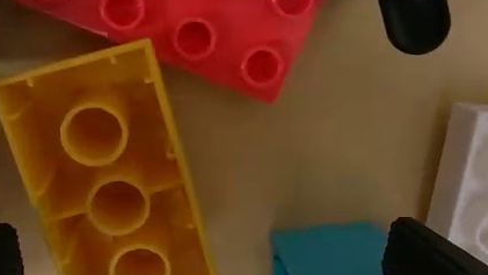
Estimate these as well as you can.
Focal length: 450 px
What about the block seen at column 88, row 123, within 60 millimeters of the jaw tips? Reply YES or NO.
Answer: YES
